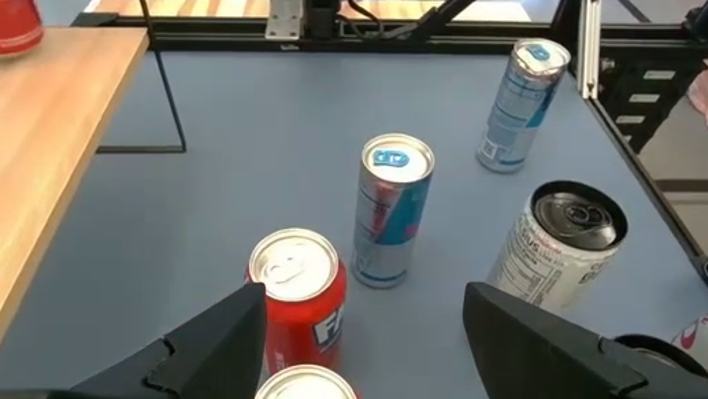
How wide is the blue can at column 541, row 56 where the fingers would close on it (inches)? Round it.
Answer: 2 inches, roughly.
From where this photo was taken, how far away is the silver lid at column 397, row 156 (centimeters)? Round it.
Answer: Its depth is about 31 centimeters.
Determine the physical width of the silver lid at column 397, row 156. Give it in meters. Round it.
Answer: 0.05 meters, roughly.
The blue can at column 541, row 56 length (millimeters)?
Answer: 142 millimeters end to end.
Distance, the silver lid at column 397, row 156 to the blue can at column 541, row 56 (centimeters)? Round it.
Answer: 22 centimeters or so.
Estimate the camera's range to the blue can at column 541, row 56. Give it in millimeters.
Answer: Roughly 421 millimeters from the viewpoint.
